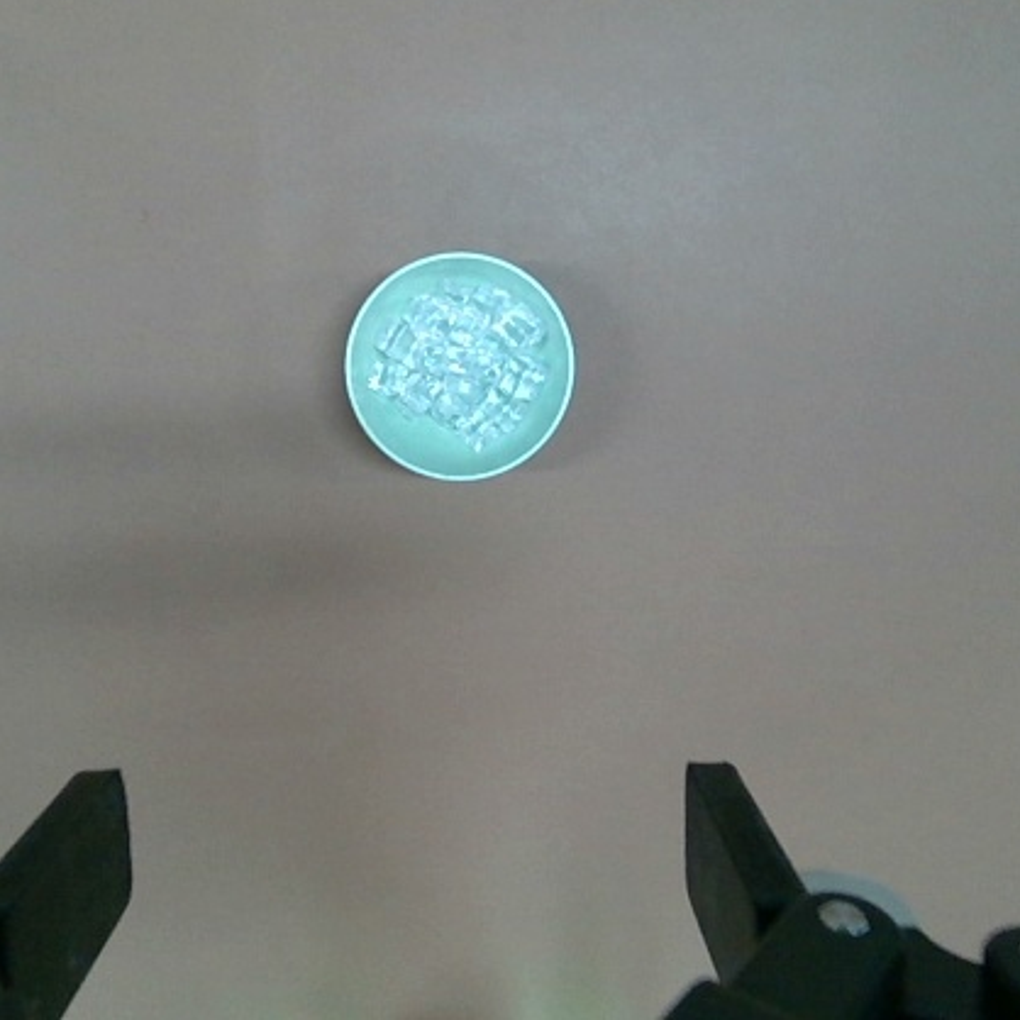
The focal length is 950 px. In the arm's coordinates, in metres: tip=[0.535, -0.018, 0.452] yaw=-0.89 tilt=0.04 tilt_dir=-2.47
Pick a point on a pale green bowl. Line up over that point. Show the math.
Pale green bowl: pixel (411, 440)
Going straight down, the gripper lands at: (445, 428)
Error right in the image ≈ -0.021 m
Error up in the image ≈ -0.005 m
Image right, in the arm's axes = (cos(yaw), sin(yaw)) = (cos(-0.89), sin(-0.89)) = (0.629, -0.777)
Image up, in the arm's axes = (-sin(yaw), cos(yaw)) = (0.777, 0.629)
Move = error right × image right + error up × image up = -0.021 × (0.629, -0.777) + (-0.005) × (0.777, 0.629) = (-0.017, 0.013) m
Goal = tip + move = (0.535, -0.018) + (-0.017, 0.013) = (0.518, -0.005) m
Length of the move = √((-0.017)² + 0.013²) = 0.021 m
Lined up before moving (within 0.02 m)? 0.021 ≥ 0.02, so no
